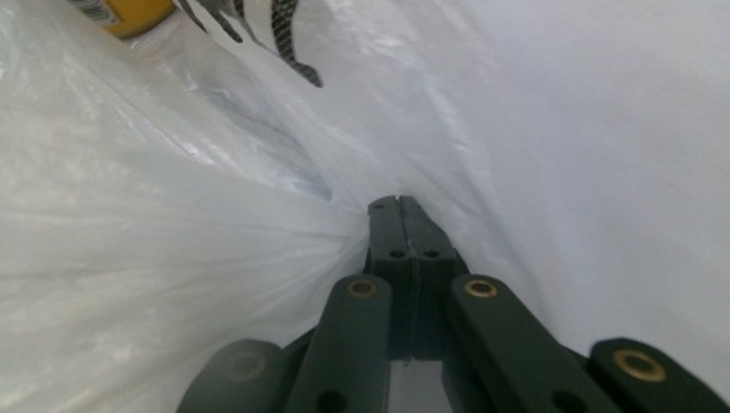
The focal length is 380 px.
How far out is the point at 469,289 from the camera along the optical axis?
7.0 cm

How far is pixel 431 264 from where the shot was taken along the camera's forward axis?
79mm

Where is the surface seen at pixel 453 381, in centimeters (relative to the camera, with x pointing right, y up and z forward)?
(1.7, -3.3, 7.0)

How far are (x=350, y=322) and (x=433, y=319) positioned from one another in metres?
0.024

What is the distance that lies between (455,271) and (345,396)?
0.039m

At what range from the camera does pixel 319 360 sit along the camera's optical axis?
53mm

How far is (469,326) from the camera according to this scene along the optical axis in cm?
6.2

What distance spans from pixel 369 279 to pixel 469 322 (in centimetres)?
2.0

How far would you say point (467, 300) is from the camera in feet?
0.219

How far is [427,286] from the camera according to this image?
0.260ft

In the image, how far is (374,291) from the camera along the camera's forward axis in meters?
0.070

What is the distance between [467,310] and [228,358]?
0.039m

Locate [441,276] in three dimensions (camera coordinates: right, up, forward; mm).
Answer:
(16, -15, 79)

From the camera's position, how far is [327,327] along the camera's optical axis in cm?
6.0
